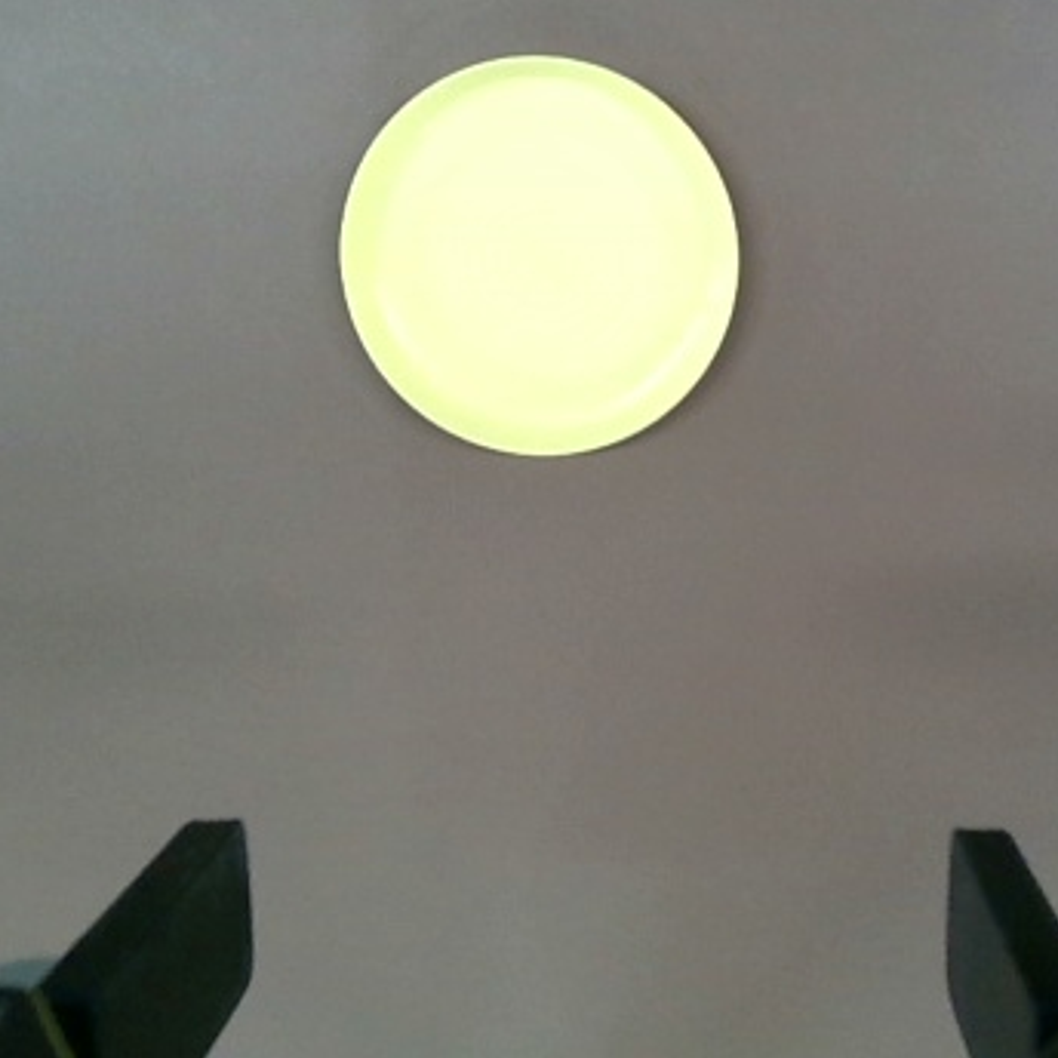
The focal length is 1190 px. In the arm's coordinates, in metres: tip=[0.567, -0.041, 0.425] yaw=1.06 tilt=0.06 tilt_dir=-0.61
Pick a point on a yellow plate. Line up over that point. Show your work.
Yellow plate: at (536, 256)
Where the gripper would land: (664, 396)
Gap right in the image ≈ -0.059 m
Gap up in the image ≈ 0.067 m
Image right, in the arm's axes = (cos(yaw), sin(yaw)) = (cos(1.06), sin(1.06)) = (0.489, 0.872)
Image up, in the arm's axes = (-sin(yaw), cos(yaw)) = (-0.872, 0.489)
Move = gap right · image right + gap up · image up = -0.059 · (0.489, 0.872) + 0.067 · (-0.872, 0.489) = (-0.087, -0.019) m
Target = tip + move = (0.567, -0.041) + (-0.087, -0.019) = (0.480, -0.060) m
Distance to move = √((-0.087)² + (-0.019)²) = 0.089 m
Already lined up (within 0.02 m)? 0.089 ≥ 0.02, so no
